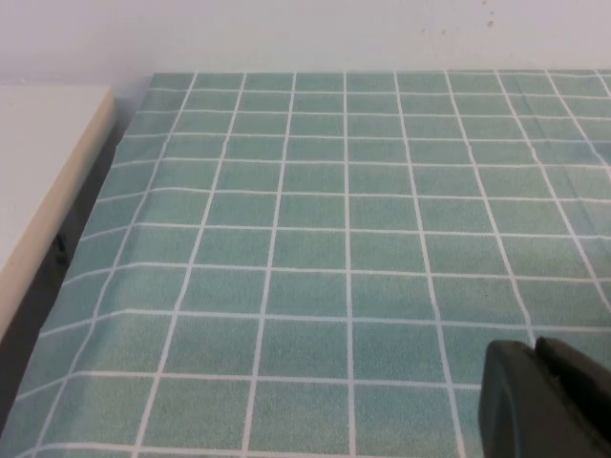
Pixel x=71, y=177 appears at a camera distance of 0.457 m.
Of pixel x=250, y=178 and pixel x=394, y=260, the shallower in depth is pixel x=394, y=260.
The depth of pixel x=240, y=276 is 0.351 m.
